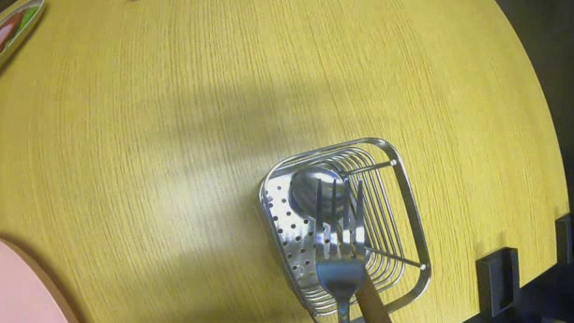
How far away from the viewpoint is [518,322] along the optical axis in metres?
0.916

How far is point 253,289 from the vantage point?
0.233 meters

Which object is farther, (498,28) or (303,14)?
(498,28)

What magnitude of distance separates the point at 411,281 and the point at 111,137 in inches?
12.71

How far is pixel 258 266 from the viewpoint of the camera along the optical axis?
238mm

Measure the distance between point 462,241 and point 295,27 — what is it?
1.038 ft

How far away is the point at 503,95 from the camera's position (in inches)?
13.25

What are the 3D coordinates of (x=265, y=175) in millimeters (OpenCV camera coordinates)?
(-17, 12, 246)

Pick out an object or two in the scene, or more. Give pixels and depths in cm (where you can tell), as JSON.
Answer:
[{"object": "spoon", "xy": [318, 193]}, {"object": "fork", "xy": [341, 266], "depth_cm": 13.2}, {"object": "pink plate", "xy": [21, 322]}, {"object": "wire cutlery holder", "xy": [400, 199]}]

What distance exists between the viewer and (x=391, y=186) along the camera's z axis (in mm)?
270

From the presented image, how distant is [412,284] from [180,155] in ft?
0.836

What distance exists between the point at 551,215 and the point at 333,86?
374mm

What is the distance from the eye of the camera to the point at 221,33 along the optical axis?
281 mm

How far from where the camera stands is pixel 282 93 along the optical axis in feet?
0.903

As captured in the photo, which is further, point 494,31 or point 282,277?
point 494,31

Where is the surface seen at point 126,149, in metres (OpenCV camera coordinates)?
(-0.139, -0.021, 0.242)

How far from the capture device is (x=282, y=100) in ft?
0.896

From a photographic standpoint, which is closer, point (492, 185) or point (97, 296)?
point (97, 296)
